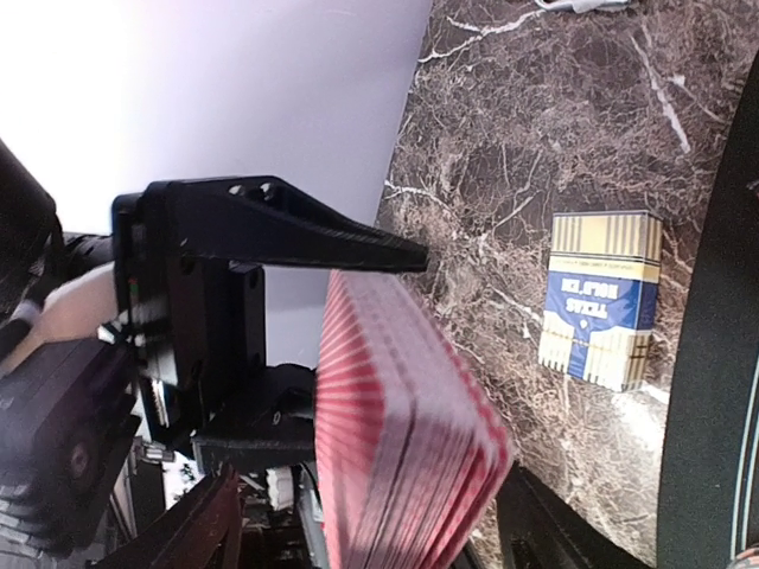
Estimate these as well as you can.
the blue-and-yellow card box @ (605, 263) left/right of gripper - right
